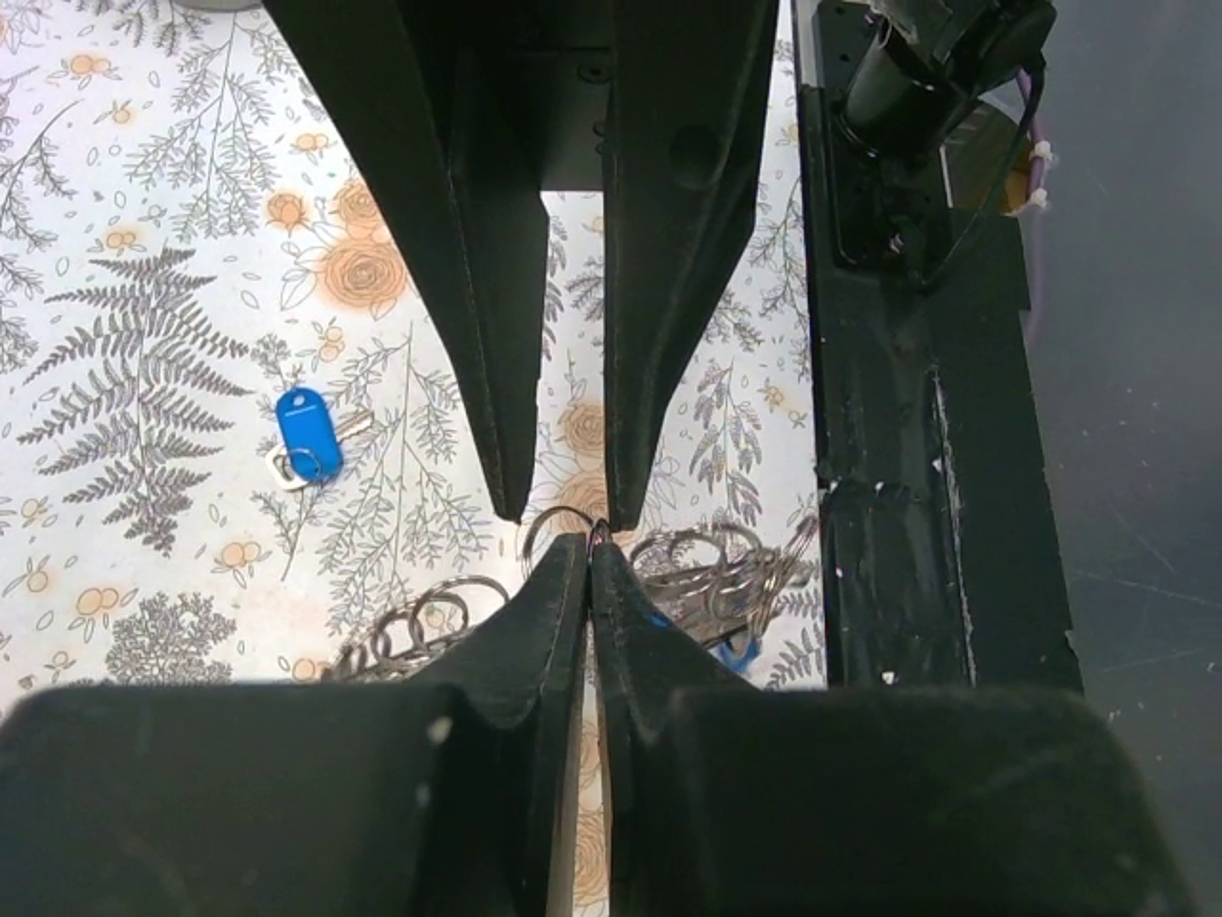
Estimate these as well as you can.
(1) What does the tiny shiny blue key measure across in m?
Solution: 0.023 m.
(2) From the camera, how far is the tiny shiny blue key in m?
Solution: 0.346 m.
